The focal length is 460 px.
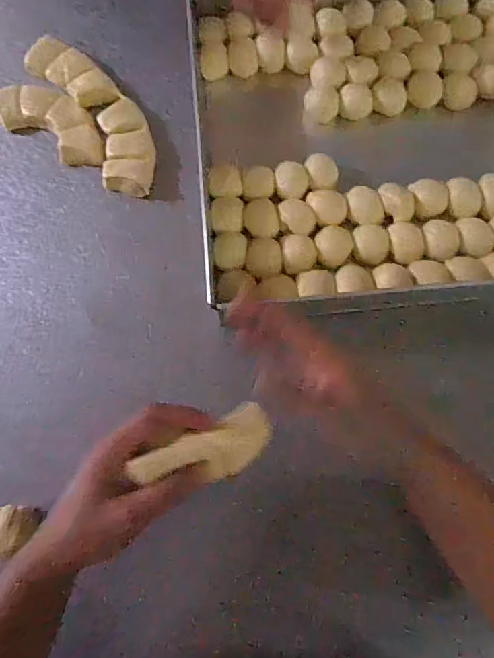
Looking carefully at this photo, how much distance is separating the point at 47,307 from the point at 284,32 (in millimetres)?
426

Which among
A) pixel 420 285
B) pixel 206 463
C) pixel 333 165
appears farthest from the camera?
pixel 333 165

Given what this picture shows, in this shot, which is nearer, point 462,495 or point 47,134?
point 462,495

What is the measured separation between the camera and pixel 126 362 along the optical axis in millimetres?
508

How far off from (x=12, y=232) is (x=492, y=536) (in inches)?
21.14

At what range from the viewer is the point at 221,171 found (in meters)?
0.487

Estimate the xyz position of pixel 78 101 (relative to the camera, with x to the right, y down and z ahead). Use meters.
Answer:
(-0.194, -0.265, 0.528)

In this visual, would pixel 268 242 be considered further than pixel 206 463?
Yes

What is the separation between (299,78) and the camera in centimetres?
52.6

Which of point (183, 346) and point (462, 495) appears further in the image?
point (183, 346)

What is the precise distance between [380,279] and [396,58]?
285 mm

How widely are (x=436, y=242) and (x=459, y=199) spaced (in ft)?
0.196

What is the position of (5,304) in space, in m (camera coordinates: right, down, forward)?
(-0.254, -0.028, 0.496)

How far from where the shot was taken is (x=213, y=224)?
0.471 meters

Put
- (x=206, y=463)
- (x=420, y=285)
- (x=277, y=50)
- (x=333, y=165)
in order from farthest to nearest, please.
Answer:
(x=277, y=50) > (x=333, y=165) > (x=420, y=285) > (x=206, y=463)

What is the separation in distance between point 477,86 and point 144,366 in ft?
1.643

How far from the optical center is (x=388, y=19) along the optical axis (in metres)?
0.540

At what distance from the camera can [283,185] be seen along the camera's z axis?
0.479m

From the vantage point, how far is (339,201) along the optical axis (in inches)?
18.83

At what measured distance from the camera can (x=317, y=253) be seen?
1.515 feet

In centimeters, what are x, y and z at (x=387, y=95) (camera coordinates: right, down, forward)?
(16.5, -27.5, 51.4)

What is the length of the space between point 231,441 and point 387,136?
40.7 cm

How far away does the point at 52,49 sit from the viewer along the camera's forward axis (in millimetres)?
551
